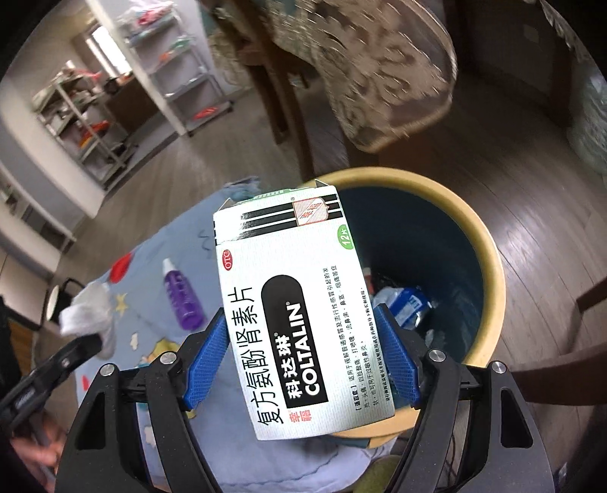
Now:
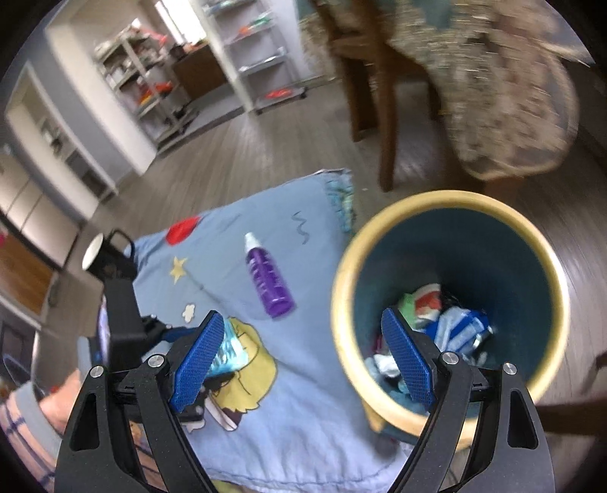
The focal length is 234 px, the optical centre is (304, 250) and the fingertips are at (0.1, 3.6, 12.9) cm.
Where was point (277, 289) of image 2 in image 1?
[186, 305]
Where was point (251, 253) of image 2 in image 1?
[167, 277]
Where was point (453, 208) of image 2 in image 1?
[346, 189]
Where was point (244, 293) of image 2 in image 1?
[167, 314]
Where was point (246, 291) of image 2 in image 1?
[168, 312]
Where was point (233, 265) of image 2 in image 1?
[159, 290]
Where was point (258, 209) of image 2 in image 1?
[177, 233]
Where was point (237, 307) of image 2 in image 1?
[164, 328]
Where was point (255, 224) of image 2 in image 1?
[176, 247]
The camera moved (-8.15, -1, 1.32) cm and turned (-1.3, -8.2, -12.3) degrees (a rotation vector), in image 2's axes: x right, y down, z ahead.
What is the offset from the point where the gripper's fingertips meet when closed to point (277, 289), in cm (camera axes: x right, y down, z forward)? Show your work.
Same point in image 1: (186, 305)
Lens distortion: too large to triangulate
Estimated depth: about 24.4 cm
Right of the camera = (x - centre x) * depth / focal length = (277 - 304) * 24.4 / 234 = -2.8 cm
Down from the camera = (y - centre y) * depth / focal length = (289 - 250) * 24.4 / 234 = 4.1 cm
Offset = (right, down, depth) - fingertips = (-2.8, 4.1, 24.4) - (0.1, 3.6, 12.9) = (-2.9, 0.5, 11.5) cm
If I closed now, would that point be between the fingertips? no
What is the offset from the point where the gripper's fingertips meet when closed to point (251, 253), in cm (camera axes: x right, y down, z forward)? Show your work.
Same point in image 1: (167, 277)
Lens distortion: too large to triangulate
Estimated depth: about 28.7 cm
Right of the camera = (x - centre x) * depth / focal length = (251 - 304) * 28.7 / 234 = -6.5 cm
Down from the camera = (y - centre y) * depth / focal length = (253 - 250) * 28.7 / 234 = 0.4 cm
Offset = (right, down, depth) - fingertips = (-6.5, 0.4, 28.7) - (0.1, 3.6, 12.9) = (-6.6, -3.2, 15.8) cm
If I closed now, would that point be between the fingertips? no
